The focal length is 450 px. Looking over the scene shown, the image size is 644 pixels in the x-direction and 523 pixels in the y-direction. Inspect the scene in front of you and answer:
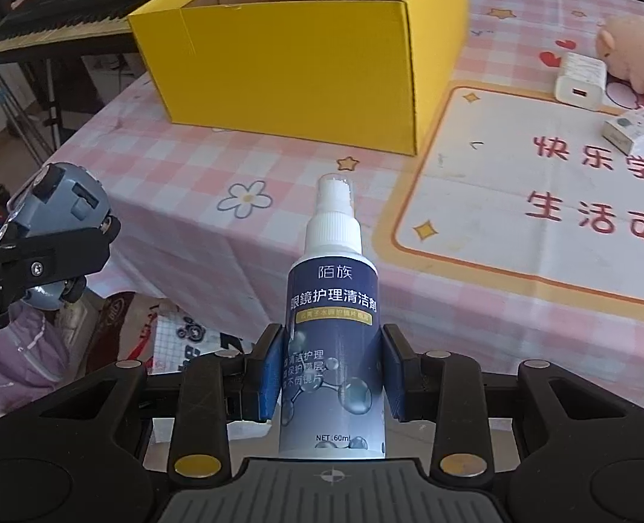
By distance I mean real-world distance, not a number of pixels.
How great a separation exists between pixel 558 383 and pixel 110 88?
1.595m

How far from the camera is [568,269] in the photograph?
0.773 ft

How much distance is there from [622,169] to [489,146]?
105 mm

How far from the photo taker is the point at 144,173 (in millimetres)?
357

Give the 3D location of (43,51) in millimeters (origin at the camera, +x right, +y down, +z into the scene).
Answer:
(-587, -424, 736)

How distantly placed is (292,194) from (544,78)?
259mm

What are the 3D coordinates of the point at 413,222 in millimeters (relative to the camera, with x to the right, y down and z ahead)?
(57, -24, 277)

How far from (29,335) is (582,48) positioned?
1.160 meters

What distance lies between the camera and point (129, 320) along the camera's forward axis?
101.3 cm

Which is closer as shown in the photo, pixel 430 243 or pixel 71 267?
pixel 71 267

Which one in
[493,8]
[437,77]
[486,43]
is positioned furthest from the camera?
[493,8]

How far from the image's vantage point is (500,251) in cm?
25.2

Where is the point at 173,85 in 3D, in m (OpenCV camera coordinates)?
(-0.129, -0.150, 0.354)

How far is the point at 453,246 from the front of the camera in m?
0.261

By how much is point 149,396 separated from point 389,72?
24.1 cm

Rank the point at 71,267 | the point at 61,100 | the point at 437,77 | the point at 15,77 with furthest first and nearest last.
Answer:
the point at 15,77 > the point at 61,100 > the point at 437,77 > the point at 71,267

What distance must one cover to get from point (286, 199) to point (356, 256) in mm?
174

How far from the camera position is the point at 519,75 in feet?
1.187

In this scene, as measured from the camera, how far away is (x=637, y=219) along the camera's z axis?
0.803 feet

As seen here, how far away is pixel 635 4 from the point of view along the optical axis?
1.489 feet

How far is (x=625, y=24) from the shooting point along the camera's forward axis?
0.964 ft

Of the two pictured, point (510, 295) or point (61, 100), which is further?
point (61, 100)
